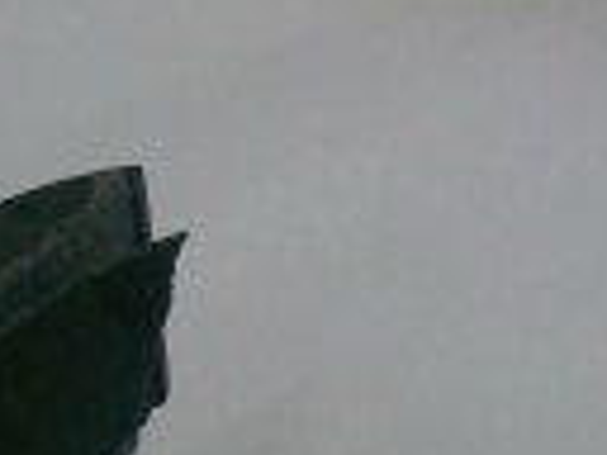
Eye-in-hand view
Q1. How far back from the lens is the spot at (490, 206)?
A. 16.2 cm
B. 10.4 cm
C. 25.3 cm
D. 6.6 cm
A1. C

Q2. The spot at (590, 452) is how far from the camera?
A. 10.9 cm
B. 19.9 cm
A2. B

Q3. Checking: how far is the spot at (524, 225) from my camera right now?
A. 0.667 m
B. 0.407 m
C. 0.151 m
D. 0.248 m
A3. D

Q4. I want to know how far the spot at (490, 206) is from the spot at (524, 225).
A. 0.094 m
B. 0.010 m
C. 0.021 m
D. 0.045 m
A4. B

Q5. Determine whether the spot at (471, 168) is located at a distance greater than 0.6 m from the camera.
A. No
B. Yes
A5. A

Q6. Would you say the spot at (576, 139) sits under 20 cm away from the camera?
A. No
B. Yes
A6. A

